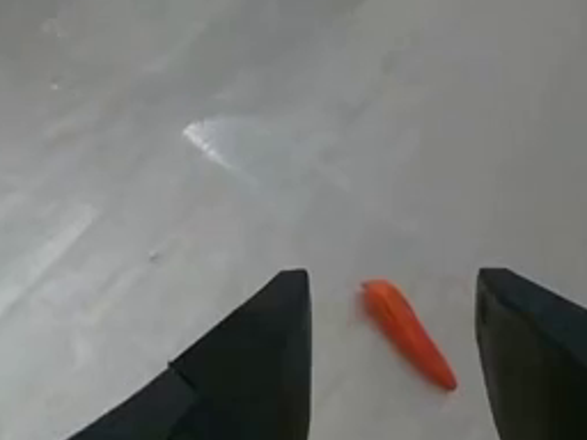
What's the z-distance of pixel (260, 390) from the camera? 2.8 inches
Using depth, how far is pixel (578, 218) from pixel (10, 331)? 10.6 inches
Say the depth of pixel (10, 331). 10.6 inches
Does the camera see pixel (418, 37) from a shorter distance than pixel (271, 195)? Write 1 for yes and 0 for no. 0
